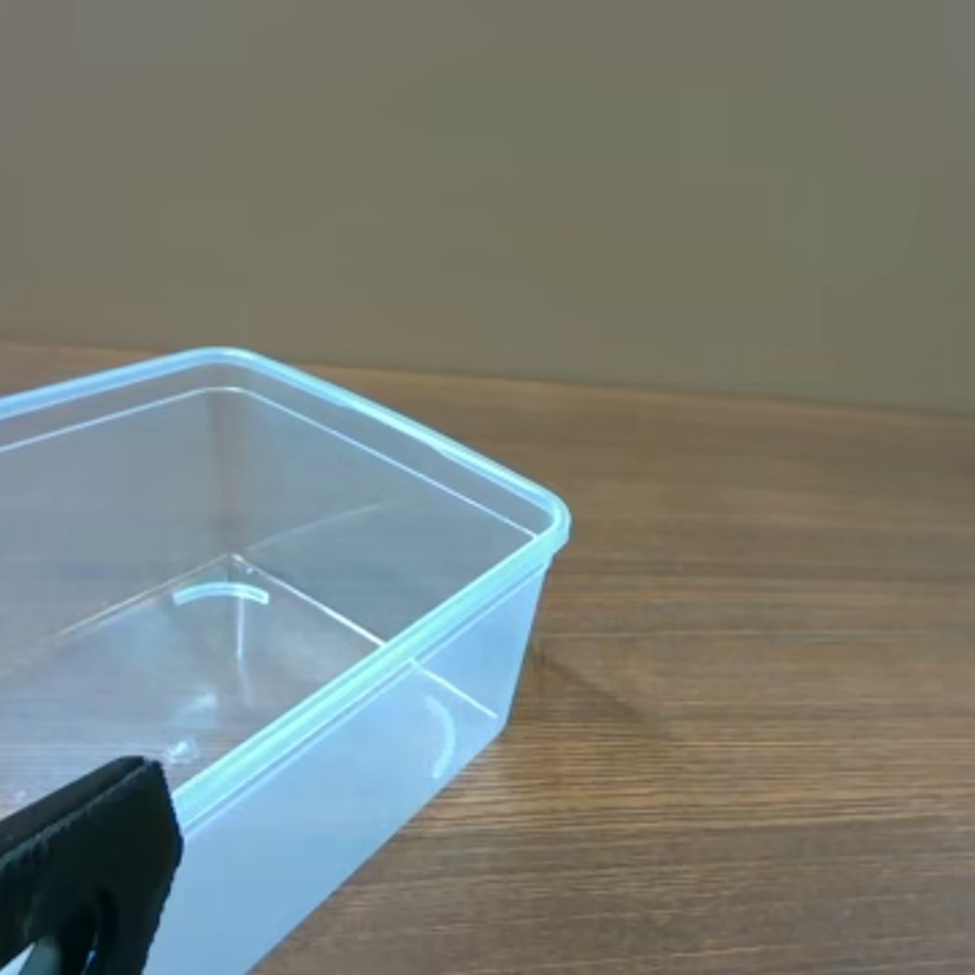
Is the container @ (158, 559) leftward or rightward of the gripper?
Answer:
left
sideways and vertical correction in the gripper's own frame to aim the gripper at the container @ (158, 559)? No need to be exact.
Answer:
left: 0.18 metres; down: 0.11 metres
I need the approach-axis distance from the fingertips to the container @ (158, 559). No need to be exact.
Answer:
approx. 0.24 metres
